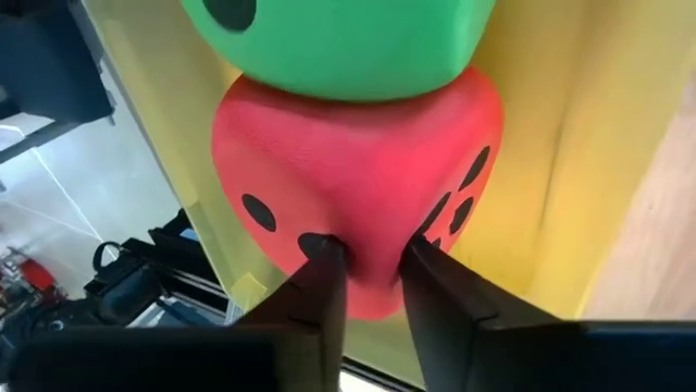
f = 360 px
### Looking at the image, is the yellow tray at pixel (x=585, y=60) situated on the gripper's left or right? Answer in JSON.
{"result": "right"}

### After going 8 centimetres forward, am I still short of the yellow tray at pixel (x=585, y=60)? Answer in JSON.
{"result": false}

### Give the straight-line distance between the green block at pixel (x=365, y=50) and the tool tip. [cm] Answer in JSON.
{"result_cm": 6.0}

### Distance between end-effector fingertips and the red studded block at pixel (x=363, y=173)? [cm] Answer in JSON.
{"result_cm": 3.2}

